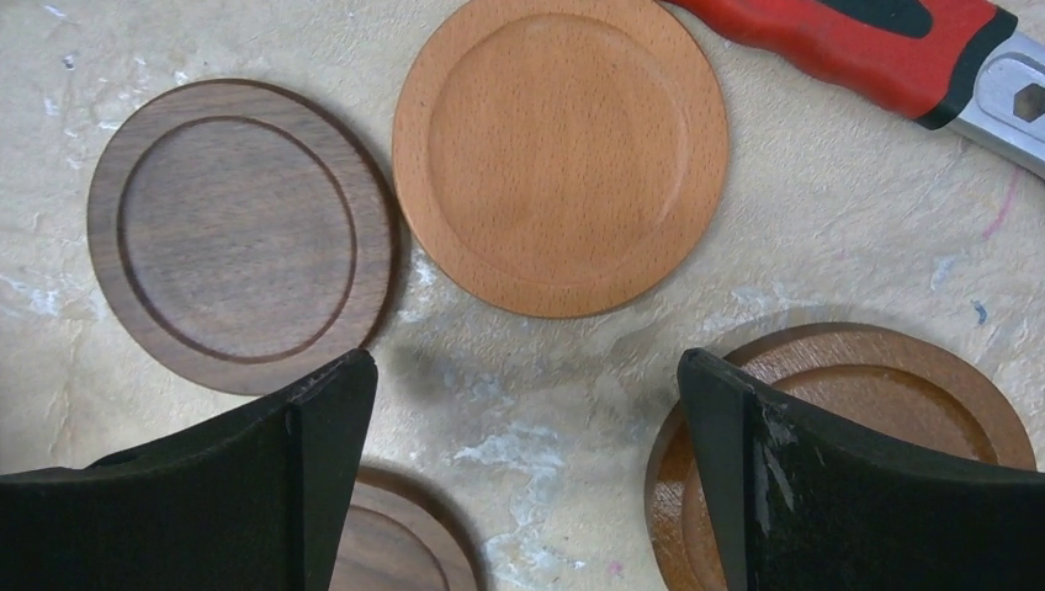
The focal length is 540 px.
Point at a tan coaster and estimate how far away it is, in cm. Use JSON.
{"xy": [560, 142], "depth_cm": 14.2}
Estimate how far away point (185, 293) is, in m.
0.15
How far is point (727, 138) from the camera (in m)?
0.14
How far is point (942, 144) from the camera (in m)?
0.14
